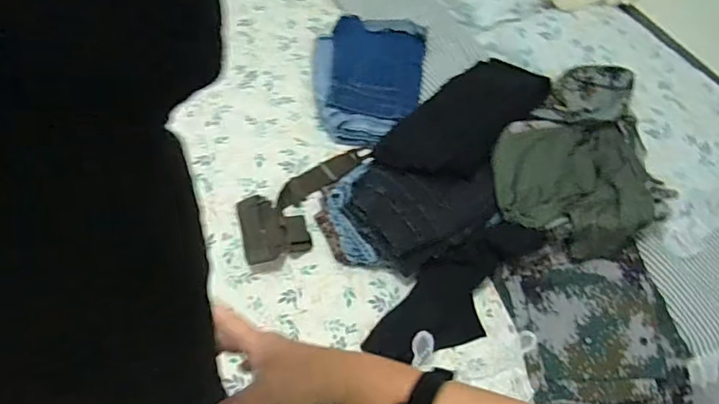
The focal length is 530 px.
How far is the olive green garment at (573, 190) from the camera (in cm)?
107.6
